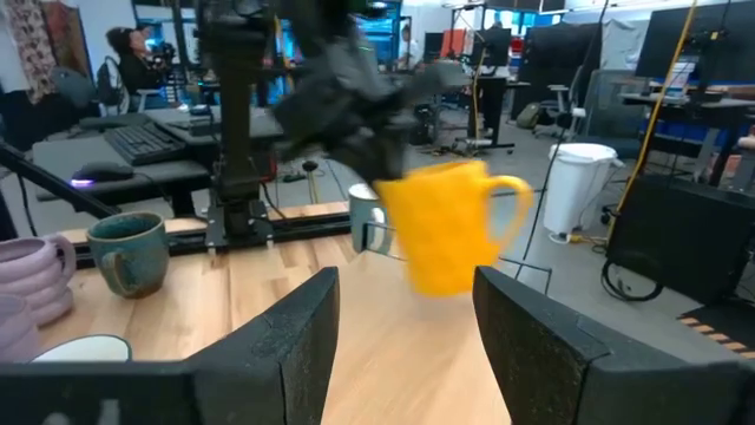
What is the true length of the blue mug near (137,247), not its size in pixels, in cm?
Around 13.1 cm, longest side.
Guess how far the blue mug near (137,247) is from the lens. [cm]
Estimated at 53.8 cm.
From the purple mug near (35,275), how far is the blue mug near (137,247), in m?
That's roughly 0.122 m.
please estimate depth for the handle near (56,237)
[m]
The camera is 0.571 m from the handle near (56,237).
